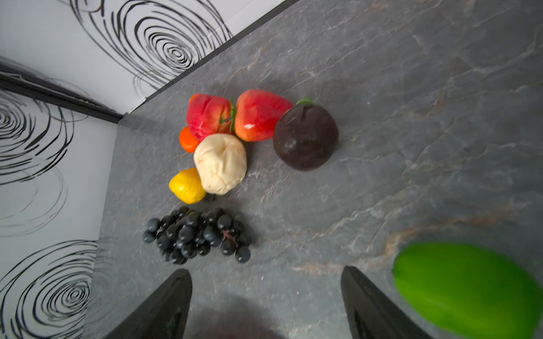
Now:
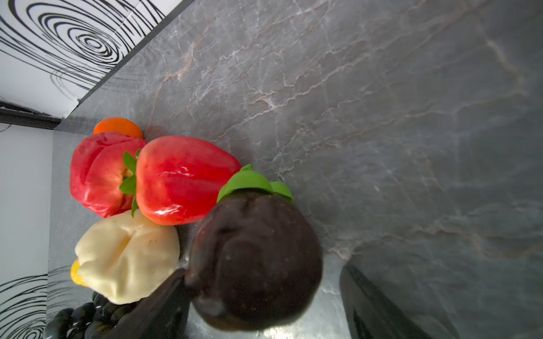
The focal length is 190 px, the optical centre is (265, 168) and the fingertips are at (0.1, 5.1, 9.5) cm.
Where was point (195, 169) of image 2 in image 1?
[271, 103]
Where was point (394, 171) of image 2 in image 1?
[376, 93]
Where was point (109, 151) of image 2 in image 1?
[215, 100]
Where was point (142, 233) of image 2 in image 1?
[234, 143]
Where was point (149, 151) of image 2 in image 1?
[248, 93]
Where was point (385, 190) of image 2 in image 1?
[372, 103]
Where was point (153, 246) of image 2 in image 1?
[239, 152]
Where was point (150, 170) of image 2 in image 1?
[248, 101]
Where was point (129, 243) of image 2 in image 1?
[227, 147]
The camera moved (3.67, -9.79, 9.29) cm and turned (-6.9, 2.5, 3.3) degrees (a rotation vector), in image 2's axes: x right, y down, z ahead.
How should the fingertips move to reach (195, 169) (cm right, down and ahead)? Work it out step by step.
Same point in image 1: (271, 103)
Lens distortion: small, but non-square pixels can throw off triangulation
Depth by eye ≈ 11.8 cm
Right of the camera = (x − centre x) × depth / focal length = (195 − 265) × 11.8 / 190 = -4.3 cm
Down from the camera = (y − centre y) × depth / focal length = (169 − 168) × 11.8 / 190 = 0.1 cm
From the fingertips = (right, down, depth) − fingertips = (-4.3, 0.1, 11.8) − (0.1, 5.1, 9.5) = (-4.4, -5.0, 2.3) cm
Between the fingers? no
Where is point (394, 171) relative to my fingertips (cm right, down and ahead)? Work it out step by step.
Same point in image 1: (376, 93)
Lens distortion: small, but non-square pixels can throw off triangulation
Depth by eye ≈ 8.8 cm
Right of the camera = (x − centre x) × depth / focal length = (394 − 265) × 8.8 / 190 = 6.0 cm
Down from the camera = (y − centre y) × depth / focal length = (171 − 168) × 8.8 / 190 = 0.1 cm
From the fingertips = (right, down, depth) − fingertips = (6.0, 0.1, 8.8) − (0.1, 5.1, 9.5) = (5.9, -5.0, -0.7) cm
Between the fingers? no
